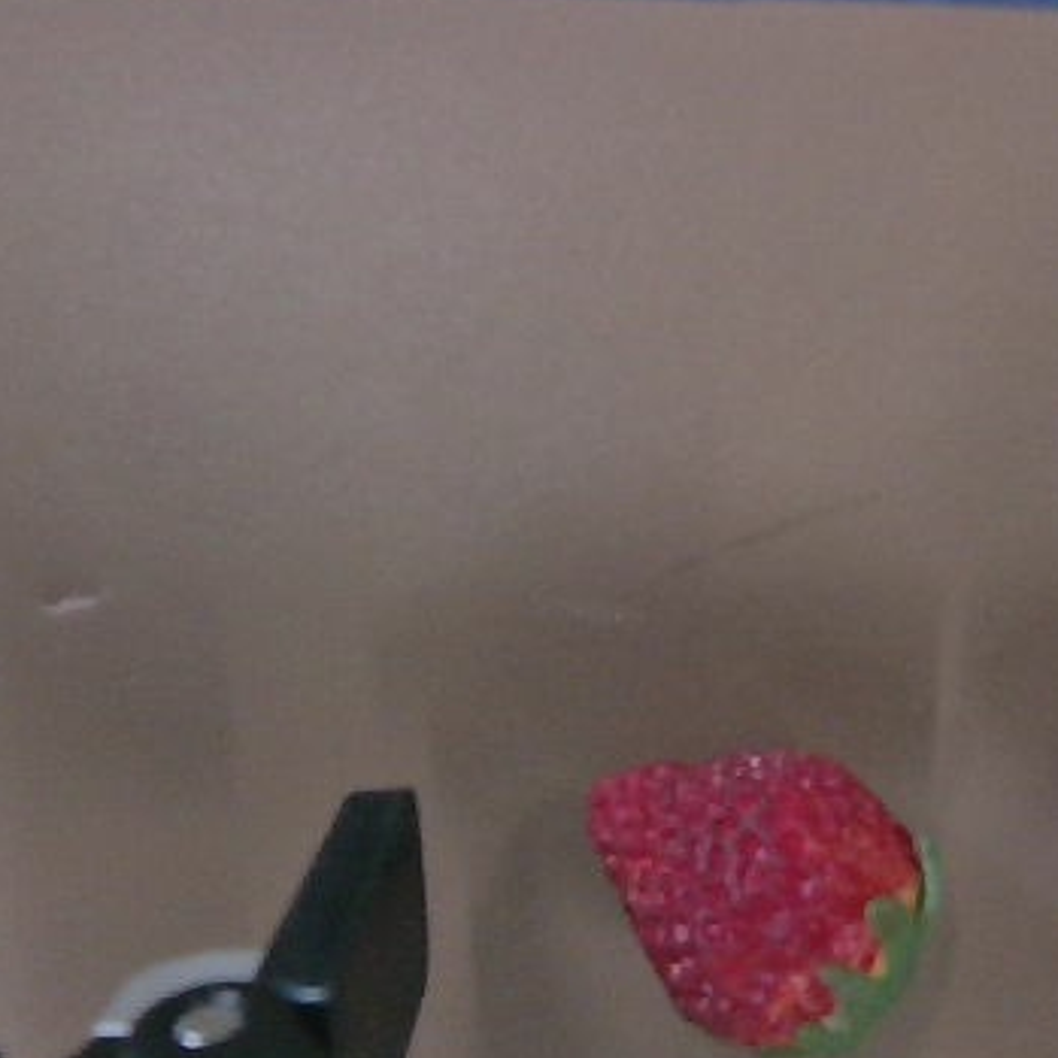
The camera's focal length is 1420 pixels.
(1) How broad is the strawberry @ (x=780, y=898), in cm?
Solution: The real width of the strawberry @ (x=780, y=898) is roughly 3.2 centimetres.
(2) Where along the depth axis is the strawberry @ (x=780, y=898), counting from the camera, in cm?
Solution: The strawberry @ (x=780, y=898) has a depth from the camera of 14.2 centimetres.
